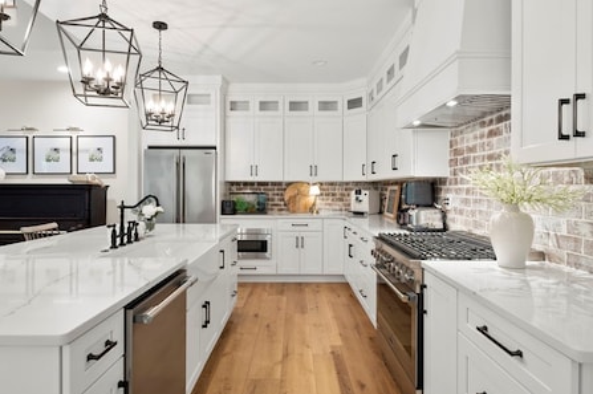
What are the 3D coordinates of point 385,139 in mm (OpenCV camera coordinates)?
(974, -628, 4100)

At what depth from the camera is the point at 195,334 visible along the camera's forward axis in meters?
2.21

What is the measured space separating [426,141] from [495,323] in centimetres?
220

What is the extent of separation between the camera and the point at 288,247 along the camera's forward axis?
502cm

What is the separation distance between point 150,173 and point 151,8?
228 cm

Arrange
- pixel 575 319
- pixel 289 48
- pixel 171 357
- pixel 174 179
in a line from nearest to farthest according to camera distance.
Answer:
pixel 575 319 < pixel 171 357 < pixel 289 48 < pixel 174 179

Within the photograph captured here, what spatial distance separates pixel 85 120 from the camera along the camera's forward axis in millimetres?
5663

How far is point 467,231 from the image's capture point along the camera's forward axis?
2.87m

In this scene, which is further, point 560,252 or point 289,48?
point 289,48

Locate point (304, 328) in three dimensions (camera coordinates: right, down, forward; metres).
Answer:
(0.07, 1.19, 3.45)

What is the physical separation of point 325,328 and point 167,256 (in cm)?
196

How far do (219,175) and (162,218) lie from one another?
3.01 feet

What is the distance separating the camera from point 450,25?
2073 mm

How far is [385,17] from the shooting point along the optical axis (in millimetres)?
3181

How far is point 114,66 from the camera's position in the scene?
249 cm

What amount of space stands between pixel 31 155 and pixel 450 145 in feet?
19.3

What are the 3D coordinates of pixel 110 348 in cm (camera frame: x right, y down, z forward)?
(-58, 47, 118)

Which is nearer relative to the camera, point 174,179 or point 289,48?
point 289,48

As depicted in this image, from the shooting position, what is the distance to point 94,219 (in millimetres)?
5214

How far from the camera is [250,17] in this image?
10.5 ft

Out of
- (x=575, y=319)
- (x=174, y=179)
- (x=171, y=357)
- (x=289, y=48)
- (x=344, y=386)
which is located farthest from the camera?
(x=174, y=179)

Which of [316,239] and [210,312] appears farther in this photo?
[316,239]

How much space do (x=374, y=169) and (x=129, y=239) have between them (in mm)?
3090
